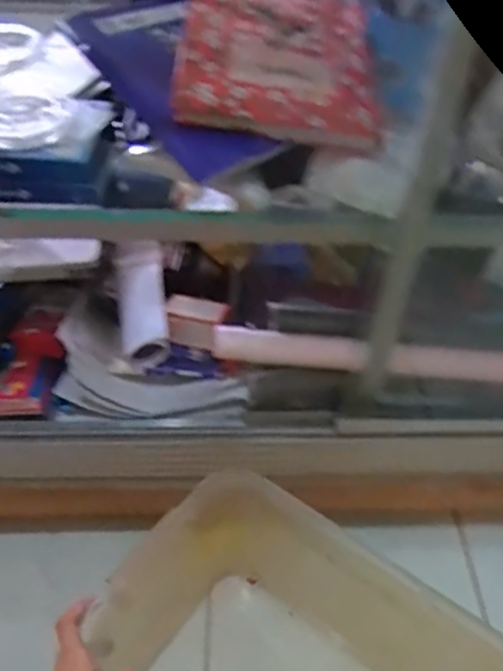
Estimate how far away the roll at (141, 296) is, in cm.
67.3
